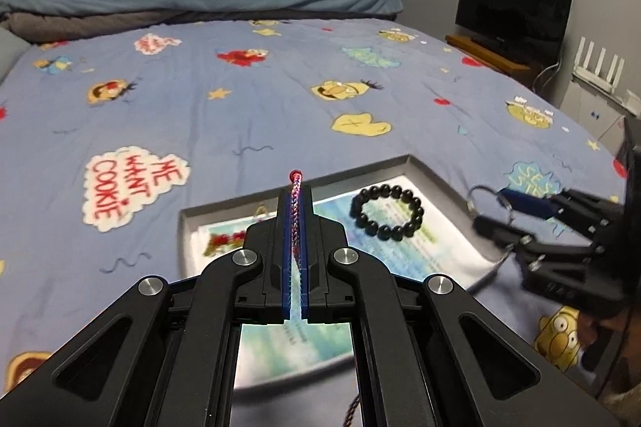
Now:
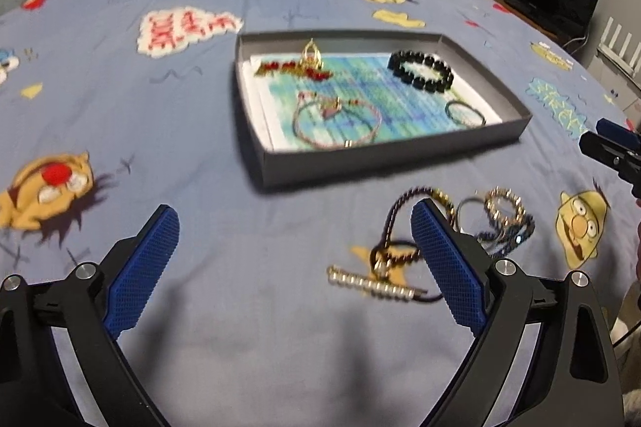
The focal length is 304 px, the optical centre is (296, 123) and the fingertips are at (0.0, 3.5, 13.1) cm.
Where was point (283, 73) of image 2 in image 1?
[234, 248]
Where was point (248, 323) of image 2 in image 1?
out of view
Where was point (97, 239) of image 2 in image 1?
out of view
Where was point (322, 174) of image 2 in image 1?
[286, 384]
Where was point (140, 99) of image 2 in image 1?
[96, 294]
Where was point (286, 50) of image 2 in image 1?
[236, 216]
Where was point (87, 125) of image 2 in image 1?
[54, 321]
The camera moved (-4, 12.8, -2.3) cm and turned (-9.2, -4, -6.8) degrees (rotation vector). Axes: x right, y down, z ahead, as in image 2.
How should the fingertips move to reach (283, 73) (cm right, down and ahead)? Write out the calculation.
In image 1: (234, 248)
Lens distortion: too large to triangulate
Depth ≈ 32.9 cm
Right of the camera = (x - centre x) × depth / focal length = (283 - 296) × 32.9 / 304 = -1.4 cm
Down from the camera = (y - centre y) × depth / focal length = (73 - 123) × 32.9 / 304 = -5.4 cm
From the fingertips = (right, down, depth) - fingertips = (-1.4, -5.4, 32.9) - (0.0, 3.5, 13.1) = (-1.4, -8.9, 19.8) cm
Between the fingers? no
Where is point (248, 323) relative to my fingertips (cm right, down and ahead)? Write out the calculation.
In image 1: out of view, so can't triangulate
Depth ≈ 13.7 cm
Right of the camera ≈ -2.6 cm
Down from the camera ≈ 10.8 cm
From the fingertips = (right, down, depth) - fingertips = (-2.6, 10.8, 13.7) - (0.0, 3.5, 13.1) = (-2.6, 7.3, 0.6) cm
Between the fingers? no
